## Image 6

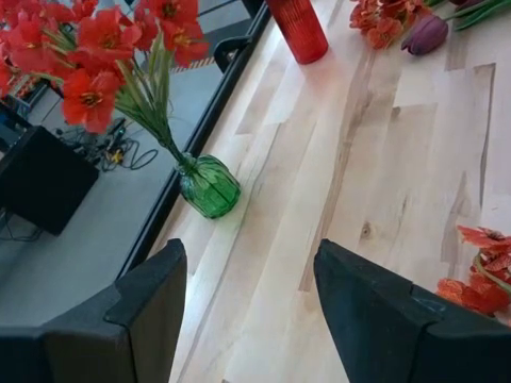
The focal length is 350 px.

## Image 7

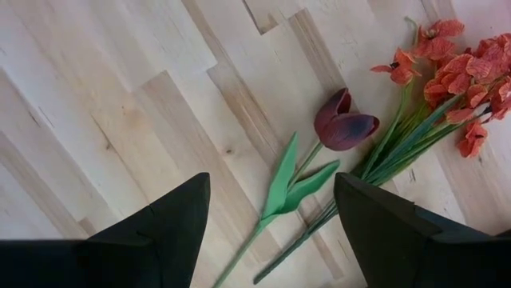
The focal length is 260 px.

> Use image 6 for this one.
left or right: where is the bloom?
right
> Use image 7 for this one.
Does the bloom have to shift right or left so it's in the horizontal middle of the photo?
left
